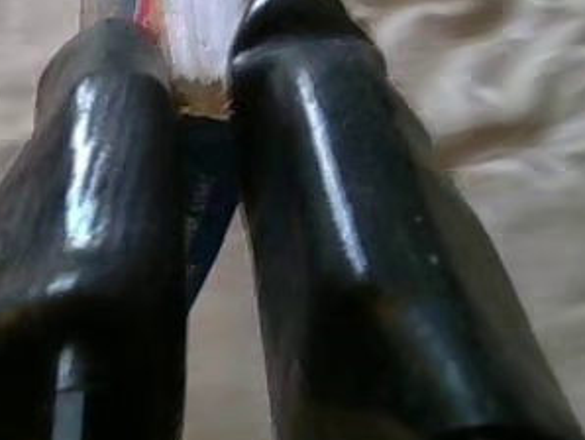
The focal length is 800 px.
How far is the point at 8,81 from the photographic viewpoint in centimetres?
45.7

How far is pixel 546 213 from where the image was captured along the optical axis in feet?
1.33

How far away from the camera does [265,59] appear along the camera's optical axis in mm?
72

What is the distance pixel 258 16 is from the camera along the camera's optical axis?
0.247 feet

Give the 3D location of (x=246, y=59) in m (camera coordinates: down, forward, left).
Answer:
(-0.015, 0.074, 0.005)

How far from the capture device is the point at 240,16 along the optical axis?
0.08 m

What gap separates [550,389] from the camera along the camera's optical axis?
0.08 m

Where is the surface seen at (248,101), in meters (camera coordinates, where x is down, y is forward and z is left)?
(-0.011, 0.073, 0.004)

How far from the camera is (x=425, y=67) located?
446 mm

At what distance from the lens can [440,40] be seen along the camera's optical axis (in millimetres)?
455

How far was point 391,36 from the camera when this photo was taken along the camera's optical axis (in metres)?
0.46

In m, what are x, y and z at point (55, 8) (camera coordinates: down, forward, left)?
(-0.137, 0.484, 0.154)

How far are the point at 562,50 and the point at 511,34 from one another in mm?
28
